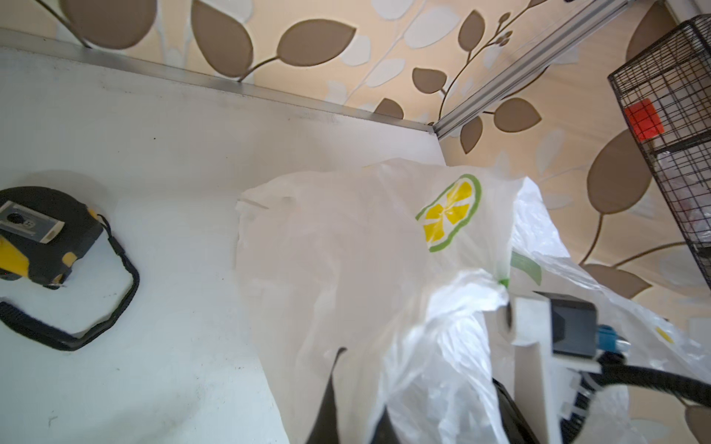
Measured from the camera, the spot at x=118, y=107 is 26.7 centimeters away.
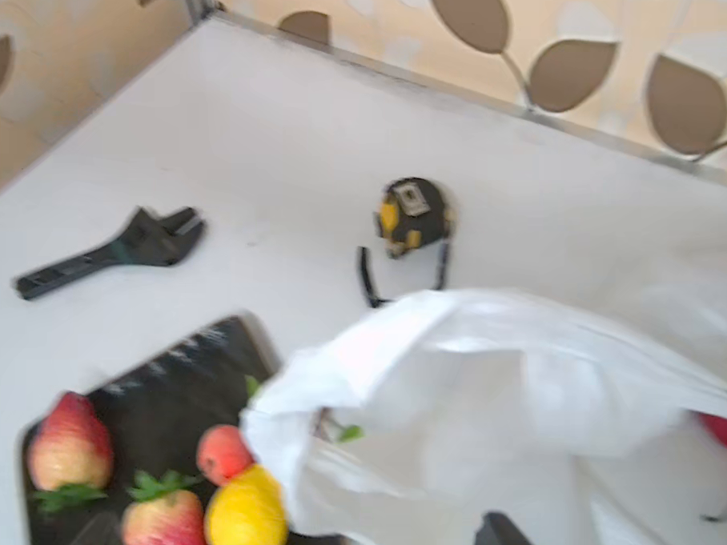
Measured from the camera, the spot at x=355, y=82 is 64.3 centimeters away.
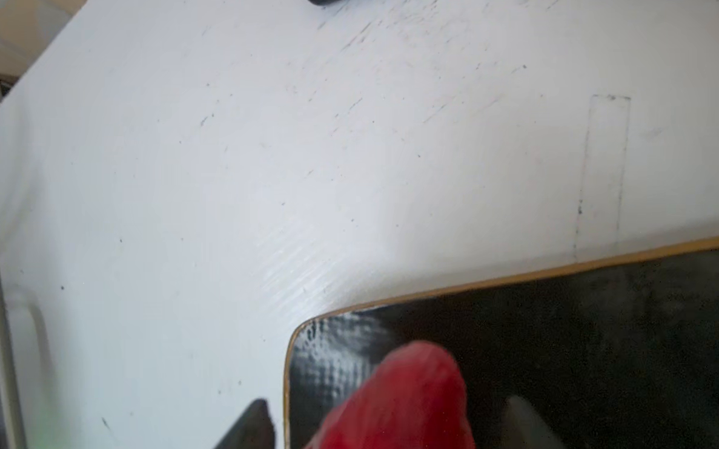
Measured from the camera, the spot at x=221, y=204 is 20.6 centimeters away.
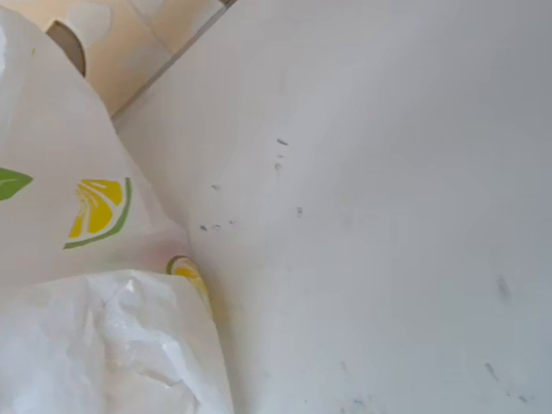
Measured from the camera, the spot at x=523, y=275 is 34.4 centimeters away.
